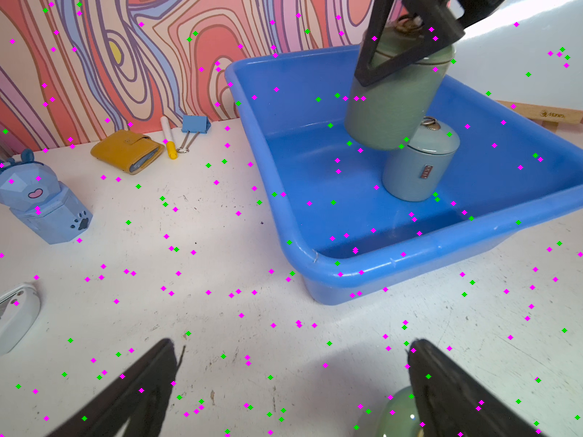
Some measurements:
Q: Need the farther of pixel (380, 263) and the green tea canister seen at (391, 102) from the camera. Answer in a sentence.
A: Looking at pixel (380, 263) and the green tea canister seen at (391, 102), the one further back is the green tea canister seen at (391, 102).
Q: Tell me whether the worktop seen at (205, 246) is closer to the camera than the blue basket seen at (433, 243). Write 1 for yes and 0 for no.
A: 0
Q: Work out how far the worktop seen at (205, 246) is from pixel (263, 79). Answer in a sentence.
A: In the real scene, the worktop seen at (205, 246) and pixel (263, 79) are separated by 27.9 cm, point to point.
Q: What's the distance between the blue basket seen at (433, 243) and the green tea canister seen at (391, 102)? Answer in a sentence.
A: Between the blue basket seen at (433, 243) and the green tea canister seen at (391, 102), the distance is 13.3 cm.
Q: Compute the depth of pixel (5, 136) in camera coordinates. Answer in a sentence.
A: Judging by eye, pixel (5, 136) is 45.8 cm from the camera.
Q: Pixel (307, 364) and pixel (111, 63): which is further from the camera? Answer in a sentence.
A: Given pixel (307, 364) and pixel (111, 63), the farther one from the lens is pixel (111, 63).
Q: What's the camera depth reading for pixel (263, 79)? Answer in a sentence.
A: The camera sees pixel (263, 79) at a depth of 41.3 cm.
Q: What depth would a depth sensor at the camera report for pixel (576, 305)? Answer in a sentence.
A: Pixel (576, 305) lies at roughly 26.9 cm from the camera.
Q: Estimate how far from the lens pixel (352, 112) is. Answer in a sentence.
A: From the lens, pixel (352, 112) is about 26.1 cm away.
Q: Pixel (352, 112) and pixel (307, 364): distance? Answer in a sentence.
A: As the crow flies, pixel (352, 112) to pixel (307, 364) is 24.5 cm.
